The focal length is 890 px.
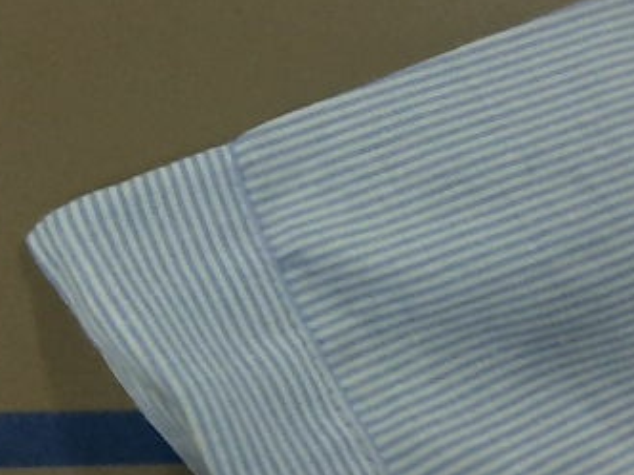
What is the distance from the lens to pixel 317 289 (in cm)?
17.2

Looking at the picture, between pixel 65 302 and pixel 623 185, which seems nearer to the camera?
pixel 65 302

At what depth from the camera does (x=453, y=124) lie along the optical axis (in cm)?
18.4

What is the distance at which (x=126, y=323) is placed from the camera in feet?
0.535

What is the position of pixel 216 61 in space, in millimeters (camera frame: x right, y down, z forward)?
(-20, -36, 179)

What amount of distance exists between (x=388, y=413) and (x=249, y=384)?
1.09 inches

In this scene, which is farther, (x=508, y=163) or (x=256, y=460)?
(x=508, y=163)

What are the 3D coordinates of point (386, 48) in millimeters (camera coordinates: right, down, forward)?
(15, -40, 187)

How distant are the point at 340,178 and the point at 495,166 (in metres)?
0.033

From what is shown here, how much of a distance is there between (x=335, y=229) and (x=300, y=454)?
0.043 m

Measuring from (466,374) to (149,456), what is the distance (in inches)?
2.48

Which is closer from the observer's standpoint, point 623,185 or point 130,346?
point 130,346

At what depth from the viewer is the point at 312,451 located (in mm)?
165

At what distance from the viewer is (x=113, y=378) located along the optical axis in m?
0.167

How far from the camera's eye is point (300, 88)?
0.182m

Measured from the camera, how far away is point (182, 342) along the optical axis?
6.44 inches

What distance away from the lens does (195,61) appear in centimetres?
17.8

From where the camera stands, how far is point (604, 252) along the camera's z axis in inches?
7.35

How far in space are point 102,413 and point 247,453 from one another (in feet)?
0.093

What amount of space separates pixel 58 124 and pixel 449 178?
7.9 centimetres

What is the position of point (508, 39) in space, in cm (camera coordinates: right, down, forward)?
(4.1, -4.2, 19.0)
